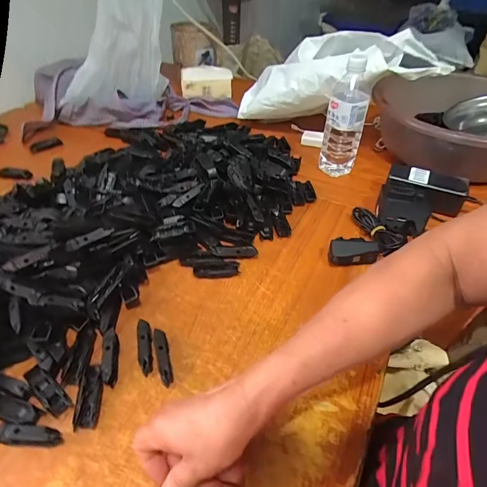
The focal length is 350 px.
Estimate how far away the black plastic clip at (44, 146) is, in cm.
72.8
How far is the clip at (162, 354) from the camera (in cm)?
39.8
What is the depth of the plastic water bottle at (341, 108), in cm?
64.3
